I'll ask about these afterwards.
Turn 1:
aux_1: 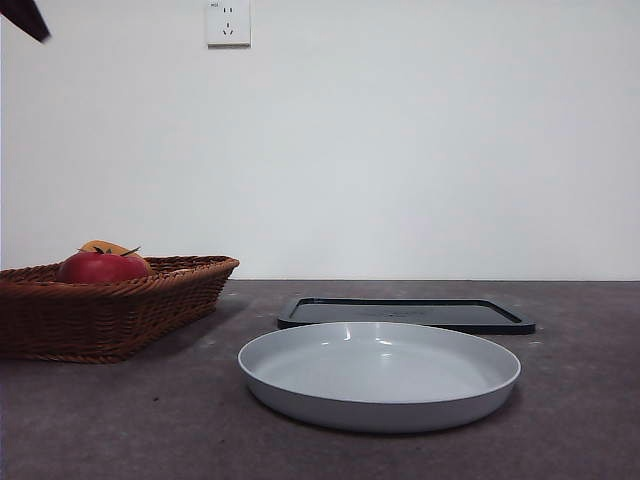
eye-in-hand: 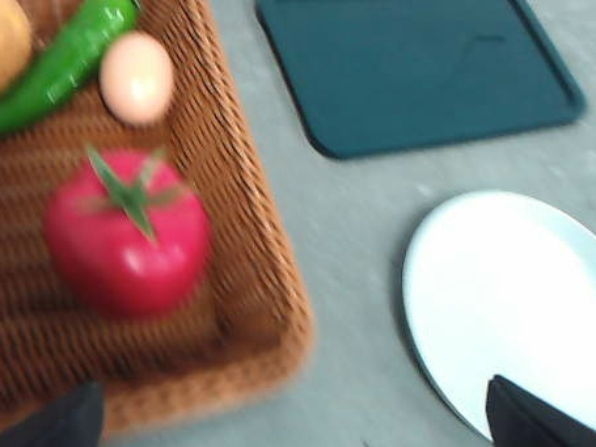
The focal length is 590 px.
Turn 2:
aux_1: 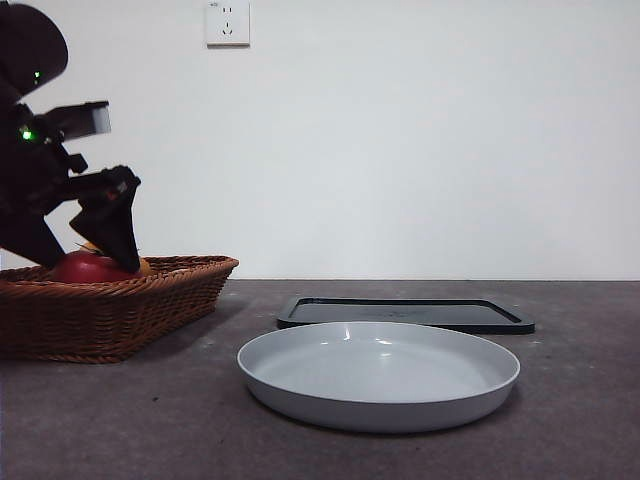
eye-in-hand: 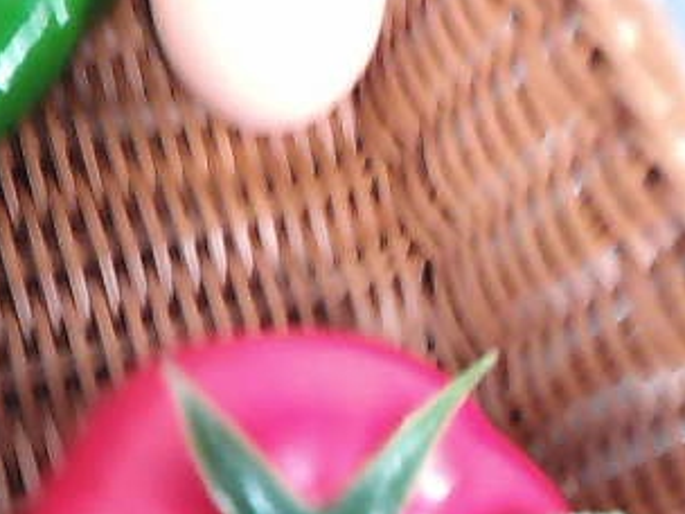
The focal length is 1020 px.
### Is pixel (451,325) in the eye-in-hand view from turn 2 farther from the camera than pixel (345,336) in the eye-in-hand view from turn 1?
No

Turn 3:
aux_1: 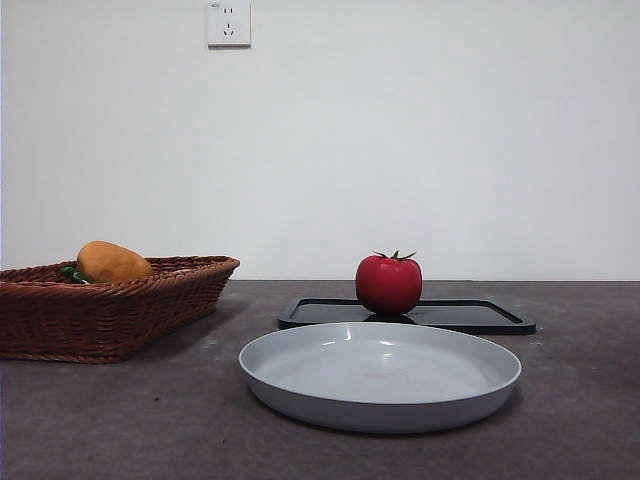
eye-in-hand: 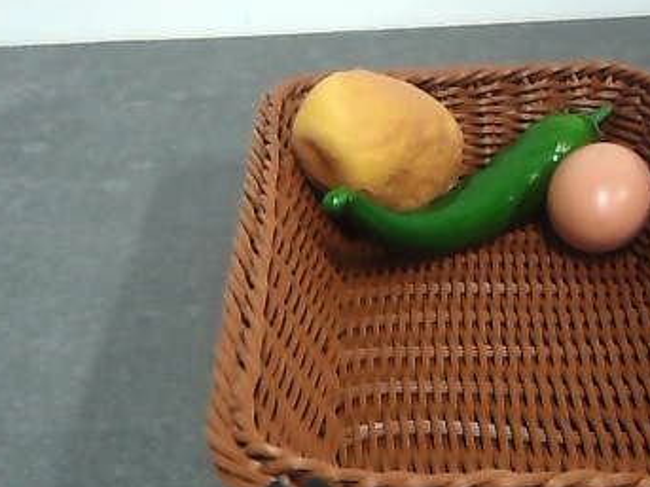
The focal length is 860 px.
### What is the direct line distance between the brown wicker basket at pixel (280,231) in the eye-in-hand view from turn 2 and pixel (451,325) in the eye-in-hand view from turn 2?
Roughly 39 millimetres

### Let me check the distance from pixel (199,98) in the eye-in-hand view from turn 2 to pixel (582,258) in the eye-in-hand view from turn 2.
Roughly 76 millimetres

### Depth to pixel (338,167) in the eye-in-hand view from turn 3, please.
Roughly 355 millimetres

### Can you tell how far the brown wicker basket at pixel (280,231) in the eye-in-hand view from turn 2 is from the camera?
Roughly 204 millimetres

